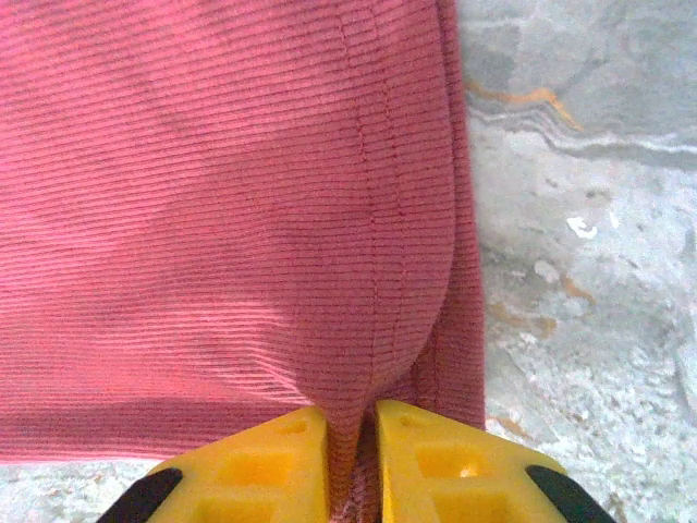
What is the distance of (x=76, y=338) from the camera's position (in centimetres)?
11.6

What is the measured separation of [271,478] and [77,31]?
94 millimetres

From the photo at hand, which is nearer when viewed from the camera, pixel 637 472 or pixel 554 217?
pixel 554 217

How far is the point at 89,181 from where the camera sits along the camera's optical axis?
98 mm

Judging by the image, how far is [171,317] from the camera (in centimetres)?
10.7

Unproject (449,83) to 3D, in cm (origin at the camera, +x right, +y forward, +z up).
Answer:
(1.8, 7.7, 3.3)

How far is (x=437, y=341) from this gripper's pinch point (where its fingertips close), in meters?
0.03

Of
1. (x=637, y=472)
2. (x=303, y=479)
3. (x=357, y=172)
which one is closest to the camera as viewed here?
(x=303, y=479)

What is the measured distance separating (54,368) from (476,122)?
132mm

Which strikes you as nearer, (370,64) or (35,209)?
(370,64)

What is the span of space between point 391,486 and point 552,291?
0.06 metres

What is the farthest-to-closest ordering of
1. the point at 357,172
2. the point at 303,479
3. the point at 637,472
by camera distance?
the point at 637,472, the point at 357,172, the point at 303,479

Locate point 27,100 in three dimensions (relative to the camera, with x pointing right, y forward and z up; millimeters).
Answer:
(-70, 92, 35)

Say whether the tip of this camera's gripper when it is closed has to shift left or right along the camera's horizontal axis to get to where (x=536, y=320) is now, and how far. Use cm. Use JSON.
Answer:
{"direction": "right", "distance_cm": 4.1}

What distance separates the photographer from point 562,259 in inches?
3.49

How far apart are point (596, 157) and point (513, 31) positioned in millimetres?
28

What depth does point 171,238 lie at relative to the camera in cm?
10.1

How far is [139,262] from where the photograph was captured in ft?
0.35

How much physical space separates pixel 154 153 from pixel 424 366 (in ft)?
0.25

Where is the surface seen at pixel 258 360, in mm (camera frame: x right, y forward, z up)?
(-22, 103, -24)

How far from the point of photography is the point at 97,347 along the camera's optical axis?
11.5cm

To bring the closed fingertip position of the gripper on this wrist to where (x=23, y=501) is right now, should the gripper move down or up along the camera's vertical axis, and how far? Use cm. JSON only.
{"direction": "down", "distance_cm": 5.9}

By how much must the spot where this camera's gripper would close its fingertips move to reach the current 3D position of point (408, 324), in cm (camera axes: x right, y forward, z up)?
(1.1, -0.5, 2.2)

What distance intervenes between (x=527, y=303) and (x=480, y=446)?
37mm

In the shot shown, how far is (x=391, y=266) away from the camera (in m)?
0.09

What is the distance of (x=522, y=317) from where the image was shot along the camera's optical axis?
0.315 ft

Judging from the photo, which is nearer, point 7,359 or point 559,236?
point 559,236
